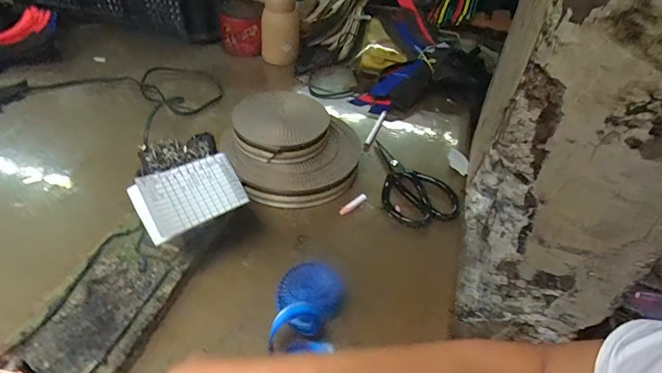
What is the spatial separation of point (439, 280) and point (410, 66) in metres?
0.460

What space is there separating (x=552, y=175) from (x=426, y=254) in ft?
0.552

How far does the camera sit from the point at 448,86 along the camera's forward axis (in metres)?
0.805

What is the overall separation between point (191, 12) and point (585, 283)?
871 mm

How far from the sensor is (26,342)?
375 millimetres

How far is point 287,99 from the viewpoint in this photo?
63.0 cm

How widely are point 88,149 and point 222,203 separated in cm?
44.2

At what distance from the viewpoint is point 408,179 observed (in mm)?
606

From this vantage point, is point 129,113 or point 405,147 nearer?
point 405,147

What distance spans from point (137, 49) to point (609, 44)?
0.952 meters

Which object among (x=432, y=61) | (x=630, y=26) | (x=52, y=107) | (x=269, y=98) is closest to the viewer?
(x=630, y=26)

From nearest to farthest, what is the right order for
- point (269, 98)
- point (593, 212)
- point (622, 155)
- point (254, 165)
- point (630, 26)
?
1. point (630, 26)
2. point (622, 155)
3. point (593, 212)
4. point (254, 165)
5. point (269, 98)

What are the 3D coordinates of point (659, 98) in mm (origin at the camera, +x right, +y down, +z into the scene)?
(288, -78, 369)

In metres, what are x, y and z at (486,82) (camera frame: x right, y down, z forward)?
(0.296, -0.198, 0.796)

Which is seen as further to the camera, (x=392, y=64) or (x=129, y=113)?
(x=392, y=64)

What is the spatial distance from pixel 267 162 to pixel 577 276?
41.7 cm

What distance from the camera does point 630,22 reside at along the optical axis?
34.3cm

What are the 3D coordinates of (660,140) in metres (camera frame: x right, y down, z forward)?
(0.304, -0.043, 0.387)

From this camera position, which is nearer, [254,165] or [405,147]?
[254,165]

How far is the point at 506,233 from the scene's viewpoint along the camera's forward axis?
53.1 cm

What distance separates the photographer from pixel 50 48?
2.889 ft

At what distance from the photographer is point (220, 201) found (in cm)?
43.3

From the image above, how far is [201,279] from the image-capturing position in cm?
46.0
